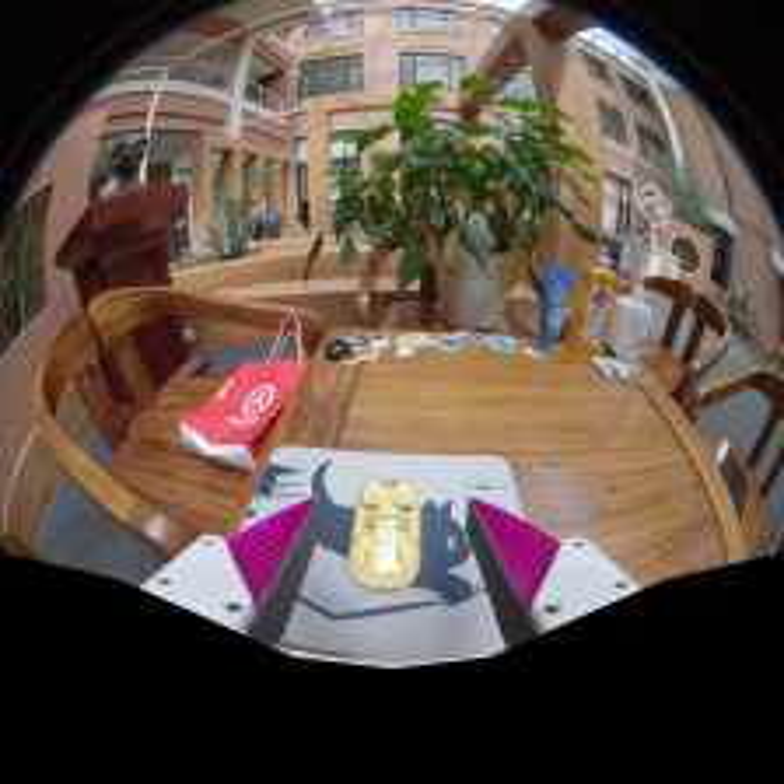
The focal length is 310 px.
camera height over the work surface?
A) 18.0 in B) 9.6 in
B)
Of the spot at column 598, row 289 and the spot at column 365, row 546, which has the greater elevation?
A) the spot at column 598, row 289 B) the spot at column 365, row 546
A)
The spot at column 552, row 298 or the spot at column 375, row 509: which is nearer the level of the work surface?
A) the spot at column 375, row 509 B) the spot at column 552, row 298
A)
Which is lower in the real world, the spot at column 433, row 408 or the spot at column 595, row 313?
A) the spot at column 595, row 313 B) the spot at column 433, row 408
B)
